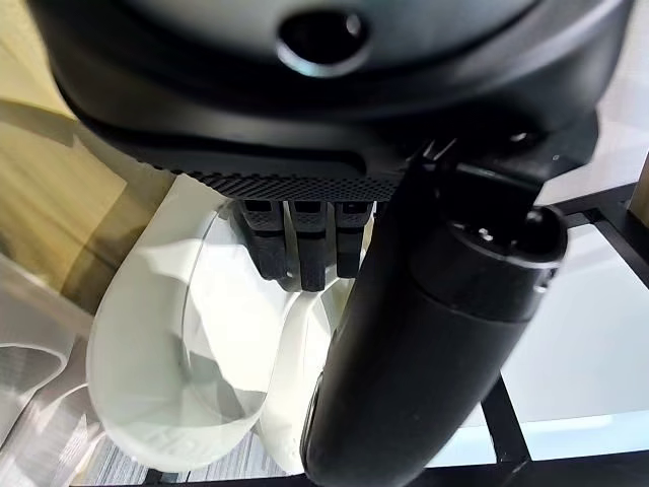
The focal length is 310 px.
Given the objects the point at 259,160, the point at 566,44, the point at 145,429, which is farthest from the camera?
the point at 145,429

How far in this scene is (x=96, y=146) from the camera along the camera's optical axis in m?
0.142

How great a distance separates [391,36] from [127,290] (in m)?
0.121

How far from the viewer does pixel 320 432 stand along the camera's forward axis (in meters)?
0.091

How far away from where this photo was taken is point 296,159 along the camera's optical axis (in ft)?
0.209

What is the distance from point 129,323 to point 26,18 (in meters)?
0.130

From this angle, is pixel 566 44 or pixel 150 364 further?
pixel 150 364

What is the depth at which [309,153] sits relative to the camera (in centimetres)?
6.1

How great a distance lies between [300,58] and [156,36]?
0.071 feet

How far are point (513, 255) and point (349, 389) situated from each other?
0.051 meters

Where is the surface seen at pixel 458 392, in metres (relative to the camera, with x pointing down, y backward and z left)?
(0.030, -0.069, -0.027)

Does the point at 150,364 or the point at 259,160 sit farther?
the point at 150,364

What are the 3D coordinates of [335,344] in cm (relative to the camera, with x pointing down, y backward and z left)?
(2.4, -8.5, 0.1)

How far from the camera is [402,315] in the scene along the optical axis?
60mm

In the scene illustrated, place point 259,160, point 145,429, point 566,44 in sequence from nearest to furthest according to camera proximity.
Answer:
point 566,44 < point 259,160 < point 145,429

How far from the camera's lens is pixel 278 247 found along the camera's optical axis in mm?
131

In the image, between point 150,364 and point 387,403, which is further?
point 150,364

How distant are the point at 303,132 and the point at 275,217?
62mm

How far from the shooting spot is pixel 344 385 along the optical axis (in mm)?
79

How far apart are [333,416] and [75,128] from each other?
0.161 m

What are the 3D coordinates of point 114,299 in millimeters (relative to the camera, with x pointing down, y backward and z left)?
(16, -114, 83)

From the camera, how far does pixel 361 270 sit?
0.069 meters

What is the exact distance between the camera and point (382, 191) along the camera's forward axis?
0.075 meters
